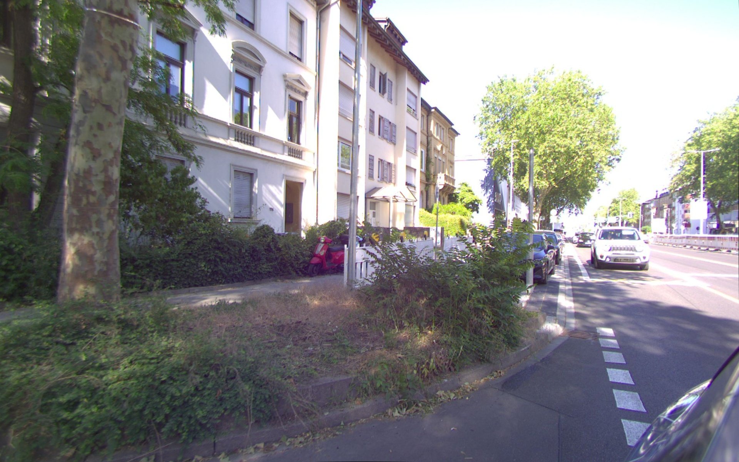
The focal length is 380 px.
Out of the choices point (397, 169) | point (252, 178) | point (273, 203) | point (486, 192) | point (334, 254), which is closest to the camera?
point (334, 254)

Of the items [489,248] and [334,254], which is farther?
[334,254]

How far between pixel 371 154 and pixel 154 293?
1845cm

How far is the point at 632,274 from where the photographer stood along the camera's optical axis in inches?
502

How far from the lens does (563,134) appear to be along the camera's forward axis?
128 feet

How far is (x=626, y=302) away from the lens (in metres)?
8.14

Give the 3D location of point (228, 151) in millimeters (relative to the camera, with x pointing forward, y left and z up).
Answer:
(14317, 5105, 2723)

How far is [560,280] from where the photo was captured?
11489mm

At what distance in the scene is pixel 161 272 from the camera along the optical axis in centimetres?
776

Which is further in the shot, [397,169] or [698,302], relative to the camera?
[397,169]

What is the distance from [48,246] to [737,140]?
62.4 meters

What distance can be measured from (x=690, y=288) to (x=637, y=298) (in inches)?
105

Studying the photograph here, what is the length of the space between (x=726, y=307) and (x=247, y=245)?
33.1 feet

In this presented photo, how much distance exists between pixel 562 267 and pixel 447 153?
2568 cm

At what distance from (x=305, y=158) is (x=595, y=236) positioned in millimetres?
13424

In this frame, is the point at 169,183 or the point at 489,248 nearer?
the point at 489,248

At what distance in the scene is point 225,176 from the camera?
14218mm

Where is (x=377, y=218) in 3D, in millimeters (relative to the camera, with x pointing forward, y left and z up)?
(26053, -855, 498)

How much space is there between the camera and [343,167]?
2052 centimetres

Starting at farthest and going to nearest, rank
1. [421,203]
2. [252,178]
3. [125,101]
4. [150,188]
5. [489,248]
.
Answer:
[421,203], [252,178], [150,188], [489,248], [125,101]

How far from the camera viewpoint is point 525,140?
43.2 m

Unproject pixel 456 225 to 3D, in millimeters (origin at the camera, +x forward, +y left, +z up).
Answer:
(28842, -6912, 105)

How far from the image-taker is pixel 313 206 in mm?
19254
